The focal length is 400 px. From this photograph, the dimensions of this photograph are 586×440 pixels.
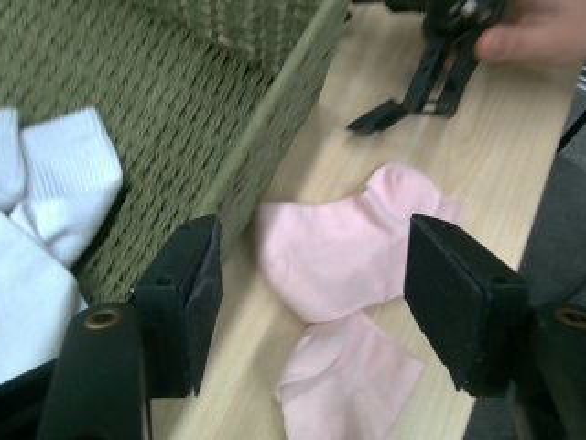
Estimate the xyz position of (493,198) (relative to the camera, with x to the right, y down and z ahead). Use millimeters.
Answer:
(152, -16, 308)

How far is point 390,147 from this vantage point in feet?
1.003

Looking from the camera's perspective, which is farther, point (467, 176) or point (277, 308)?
point (467, 176)

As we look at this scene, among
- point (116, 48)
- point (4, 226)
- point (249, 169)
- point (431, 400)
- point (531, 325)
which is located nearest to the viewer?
point (531, 325)

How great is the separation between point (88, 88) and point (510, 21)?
0.284 metres

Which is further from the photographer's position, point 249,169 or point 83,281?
point 83,281

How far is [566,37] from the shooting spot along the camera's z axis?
0.834ft

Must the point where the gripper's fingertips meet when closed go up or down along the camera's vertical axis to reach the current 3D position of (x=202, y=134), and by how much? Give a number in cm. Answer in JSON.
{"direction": "up", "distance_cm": 6.8}

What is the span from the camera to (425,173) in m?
0.305

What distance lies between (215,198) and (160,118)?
153mm

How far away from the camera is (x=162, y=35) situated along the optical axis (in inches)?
11.63

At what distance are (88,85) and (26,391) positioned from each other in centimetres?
26.8

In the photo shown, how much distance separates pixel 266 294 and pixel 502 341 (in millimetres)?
201

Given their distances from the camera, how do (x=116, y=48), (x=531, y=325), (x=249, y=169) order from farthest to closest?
1. (x=116, y=48)
2. (x=249, y=169)
3. (x=531, y=325)

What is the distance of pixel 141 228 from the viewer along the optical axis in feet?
0.840

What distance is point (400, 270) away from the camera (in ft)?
0.924

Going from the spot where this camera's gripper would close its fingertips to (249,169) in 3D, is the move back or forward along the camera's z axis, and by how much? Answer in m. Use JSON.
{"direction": "forward", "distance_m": 0.070}

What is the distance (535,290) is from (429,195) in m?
0.176

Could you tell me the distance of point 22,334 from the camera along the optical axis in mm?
204

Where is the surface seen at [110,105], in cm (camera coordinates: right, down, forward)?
(-12.9, -8.1, 27.4)

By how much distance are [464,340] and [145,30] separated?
0.309 metres

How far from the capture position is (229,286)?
0.262 metres

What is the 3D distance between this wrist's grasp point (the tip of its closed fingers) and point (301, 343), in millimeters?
160

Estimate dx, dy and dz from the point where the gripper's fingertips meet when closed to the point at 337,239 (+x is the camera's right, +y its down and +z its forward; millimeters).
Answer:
(26, 6, 168)

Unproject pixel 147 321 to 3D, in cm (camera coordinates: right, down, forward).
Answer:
(-2.6, 1.8, 7.0)

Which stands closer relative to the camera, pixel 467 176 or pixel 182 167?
pixel 182 167

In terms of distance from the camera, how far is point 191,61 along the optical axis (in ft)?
0.964
